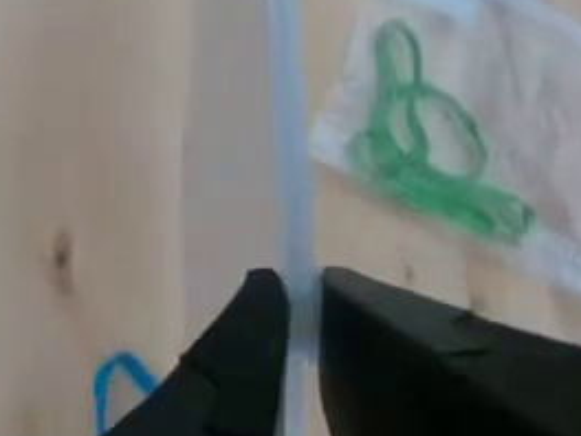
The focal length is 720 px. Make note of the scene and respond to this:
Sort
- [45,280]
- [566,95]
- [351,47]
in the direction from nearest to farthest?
[45,280] → [351,47] → [566,95]

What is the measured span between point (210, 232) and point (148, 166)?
39 mm

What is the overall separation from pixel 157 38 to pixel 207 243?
9.9cm

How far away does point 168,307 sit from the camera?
289 mm

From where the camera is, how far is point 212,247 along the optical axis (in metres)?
0.302

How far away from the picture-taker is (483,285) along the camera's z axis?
340 mm

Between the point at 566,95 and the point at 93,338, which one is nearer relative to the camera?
the point at 93,338

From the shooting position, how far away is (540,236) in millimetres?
358

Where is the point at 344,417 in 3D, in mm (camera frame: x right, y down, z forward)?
(7, 25, 94)

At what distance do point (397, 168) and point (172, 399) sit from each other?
0.940 feet

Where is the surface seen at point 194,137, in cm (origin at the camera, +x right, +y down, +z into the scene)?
(-4.3, -3.6, 31.3)

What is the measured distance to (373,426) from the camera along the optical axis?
0.084 metres

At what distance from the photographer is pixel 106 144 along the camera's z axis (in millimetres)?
299

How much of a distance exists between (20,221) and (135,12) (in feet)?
0.367

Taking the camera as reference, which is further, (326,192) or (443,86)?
(443,86)

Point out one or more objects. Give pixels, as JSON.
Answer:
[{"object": "green bands", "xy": [423, 137]}]

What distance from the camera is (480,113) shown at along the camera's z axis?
1.208 feet

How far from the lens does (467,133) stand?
14.25 inches
